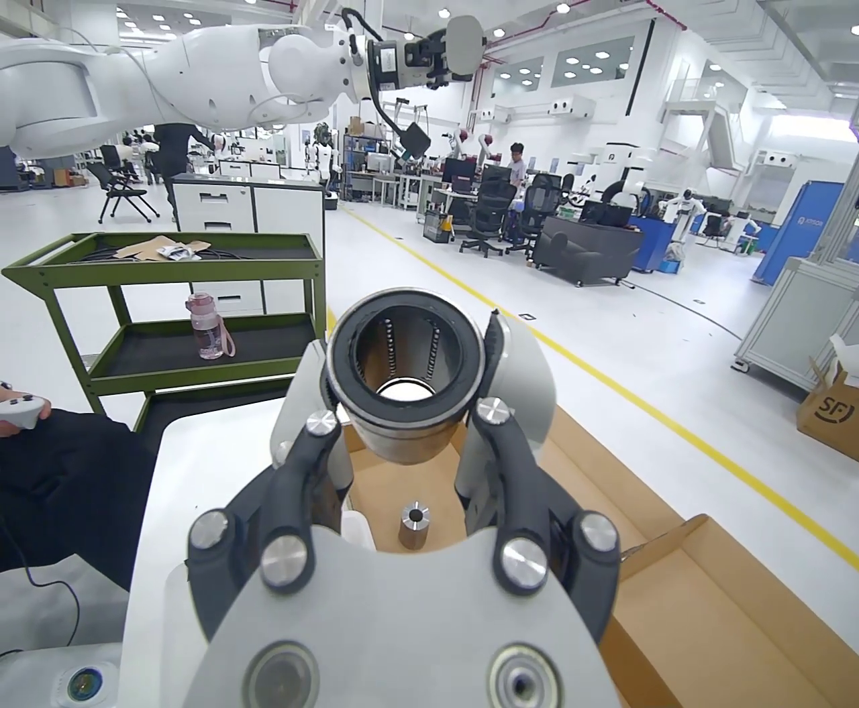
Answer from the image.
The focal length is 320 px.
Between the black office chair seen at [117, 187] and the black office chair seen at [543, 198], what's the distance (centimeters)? 549.0
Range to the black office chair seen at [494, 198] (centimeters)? 392.2
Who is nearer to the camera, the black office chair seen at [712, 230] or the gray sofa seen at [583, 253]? gray sofa
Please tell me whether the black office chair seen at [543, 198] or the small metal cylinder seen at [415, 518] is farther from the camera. black office chair
